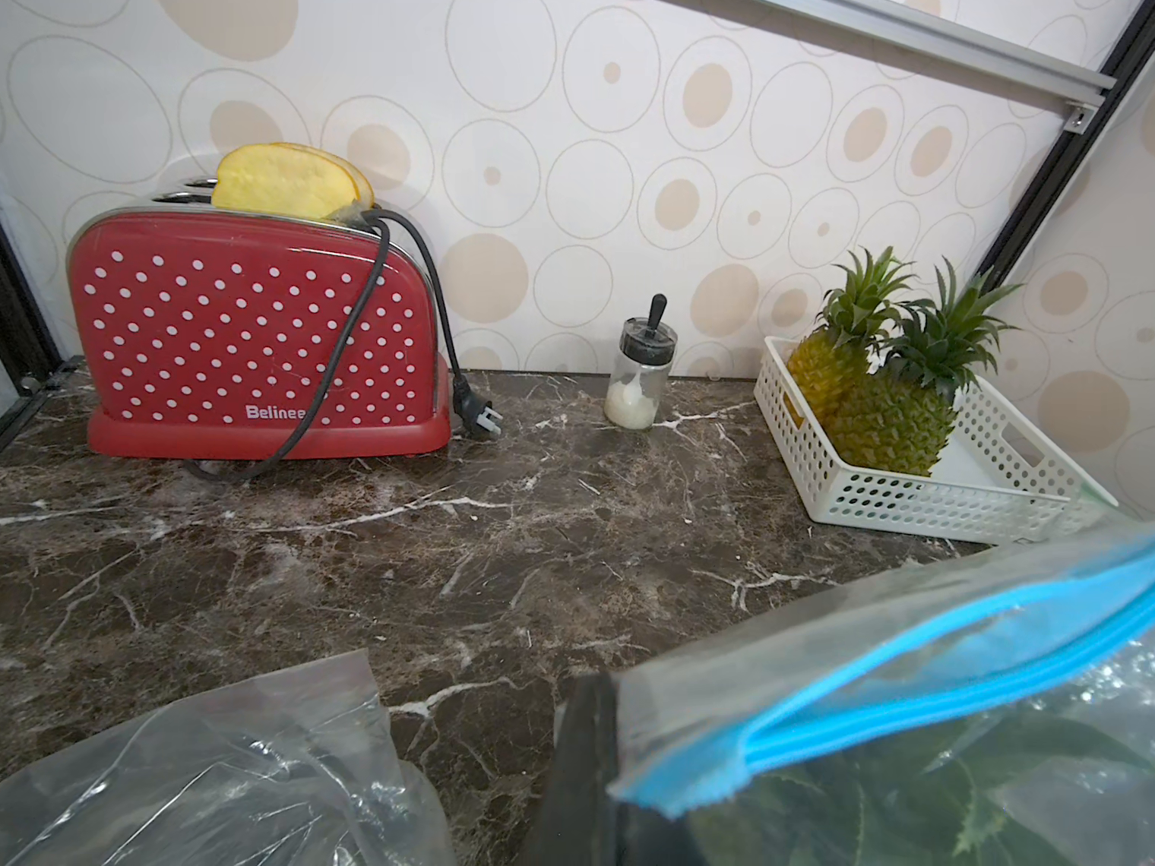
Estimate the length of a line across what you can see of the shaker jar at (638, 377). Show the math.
True size ~ 14.9 cm
Edges: (626, 427), (660, 294)
Size in the image = sqrt((660 - 626)**2 + (427 - 294)**2) = 137 px
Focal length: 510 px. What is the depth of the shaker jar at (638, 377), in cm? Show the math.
Distance = focal length * true size / size in the image = 510 * 14.9 / 137 = 55.5 cm
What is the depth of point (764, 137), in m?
0.608
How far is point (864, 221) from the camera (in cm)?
71.3
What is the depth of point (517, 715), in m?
0.338
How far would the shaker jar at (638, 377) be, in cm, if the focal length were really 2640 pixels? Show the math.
Distance = focal length * true size / size in the image = 2640 * 14.9 / 137 = 287.1 cm
